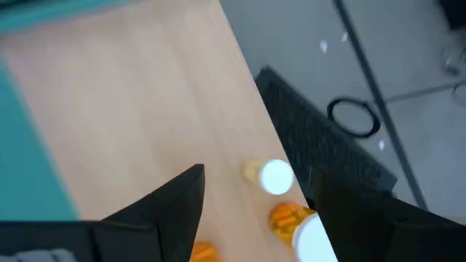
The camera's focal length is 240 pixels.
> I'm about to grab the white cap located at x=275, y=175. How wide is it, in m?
0.027
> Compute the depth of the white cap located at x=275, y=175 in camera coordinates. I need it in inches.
6.9
